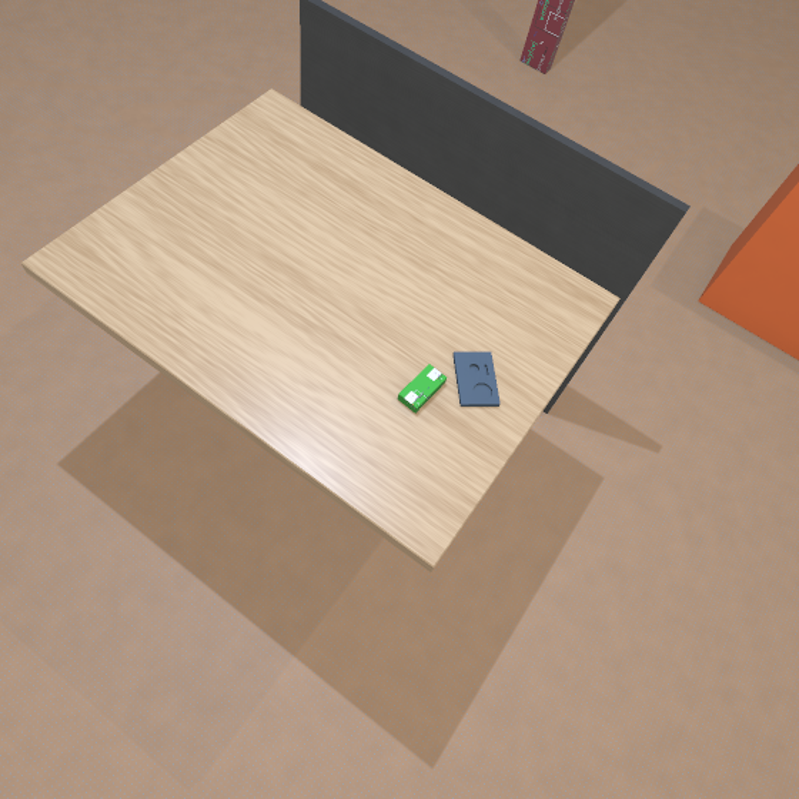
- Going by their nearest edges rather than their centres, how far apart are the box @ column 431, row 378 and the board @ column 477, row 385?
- 0.8 inches.
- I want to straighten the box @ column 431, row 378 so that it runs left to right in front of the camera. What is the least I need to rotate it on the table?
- 50 deg.
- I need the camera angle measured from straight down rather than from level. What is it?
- 30 deg.
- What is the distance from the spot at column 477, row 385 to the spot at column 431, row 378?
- 3.2 inches.
